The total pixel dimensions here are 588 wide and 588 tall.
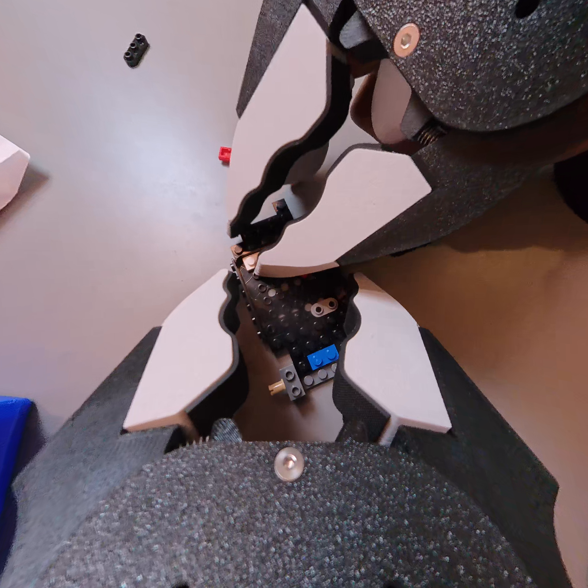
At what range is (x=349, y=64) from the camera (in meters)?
0.083

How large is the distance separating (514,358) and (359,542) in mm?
154

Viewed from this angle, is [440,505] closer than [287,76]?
Yes

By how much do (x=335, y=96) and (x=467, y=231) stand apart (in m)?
0.123

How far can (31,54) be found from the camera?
16.6 centimetres

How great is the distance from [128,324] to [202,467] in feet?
0.386

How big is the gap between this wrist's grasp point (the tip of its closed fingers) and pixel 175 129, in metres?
0.125

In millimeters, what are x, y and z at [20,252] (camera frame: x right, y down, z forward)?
(-157, -24, 142)

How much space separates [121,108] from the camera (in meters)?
0.162

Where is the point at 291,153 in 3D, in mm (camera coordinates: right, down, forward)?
(-1, -56, 99)

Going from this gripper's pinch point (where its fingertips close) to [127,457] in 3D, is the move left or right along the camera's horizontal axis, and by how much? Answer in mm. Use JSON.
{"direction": "left", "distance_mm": 34}

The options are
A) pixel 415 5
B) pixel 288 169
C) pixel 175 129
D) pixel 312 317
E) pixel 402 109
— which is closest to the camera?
pixel 415 5

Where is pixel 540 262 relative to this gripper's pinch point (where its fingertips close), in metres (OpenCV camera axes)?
(0.152, -0.010, 0.008)

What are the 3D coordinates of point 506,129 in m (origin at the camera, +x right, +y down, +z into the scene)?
(0.052, -0.040, 0.060)

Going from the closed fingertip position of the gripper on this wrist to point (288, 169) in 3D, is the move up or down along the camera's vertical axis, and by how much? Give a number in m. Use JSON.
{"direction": "up", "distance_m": 0.046}

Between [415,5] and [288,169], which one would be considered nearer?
[415,5]

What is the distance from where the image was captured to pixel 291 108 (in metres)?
0.086

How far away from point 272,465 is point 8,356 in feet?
0.558

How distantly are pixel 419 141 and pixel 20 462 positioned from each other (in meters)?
0.223

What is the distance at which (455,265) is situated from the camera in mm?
150

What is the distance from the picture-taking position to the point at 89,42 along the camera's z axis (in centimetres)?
17.0

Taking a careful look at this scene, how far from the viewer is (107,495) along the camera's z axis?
1.86 inches

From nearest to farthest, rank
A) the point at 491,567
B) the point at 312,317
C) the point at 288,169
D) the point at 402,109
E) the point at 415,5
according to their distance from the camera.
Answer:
the point at 491,567 → the point at 415,5 → the point at 402,109 → the point at 288,169 → the point at 312,317

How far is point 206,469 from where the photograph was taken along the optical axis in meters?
0.048

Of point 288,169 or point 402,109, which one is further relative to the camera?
point 288,169

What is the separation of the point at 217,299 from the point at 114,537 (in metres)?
0.072

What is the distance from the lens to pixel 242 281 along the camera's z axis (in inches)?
5.42
